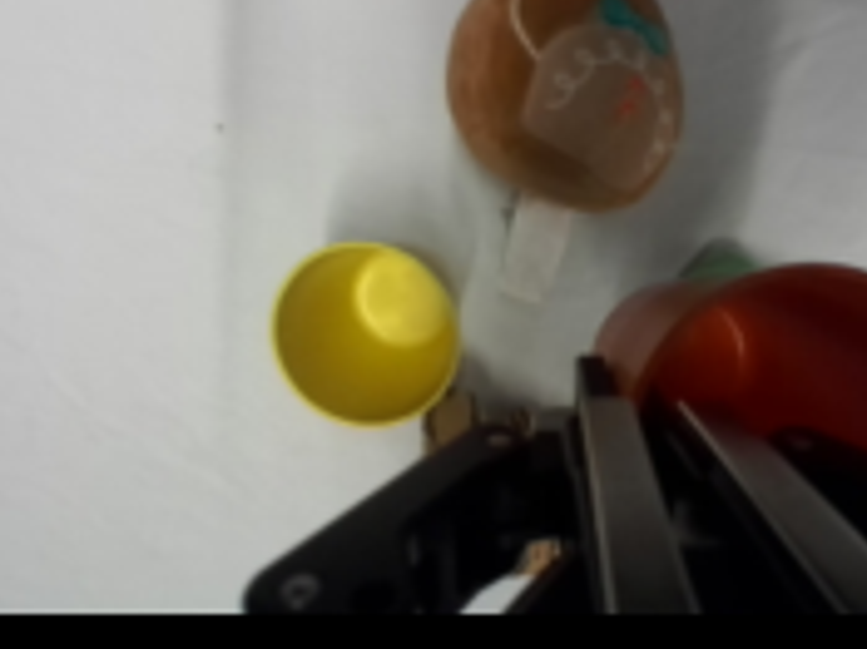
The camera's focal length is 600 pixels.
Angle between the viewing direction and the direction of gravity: 16°
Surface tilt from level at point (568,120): 19°
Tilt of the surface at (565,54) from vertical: 72°
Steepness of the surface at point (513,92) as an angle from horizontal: 16°
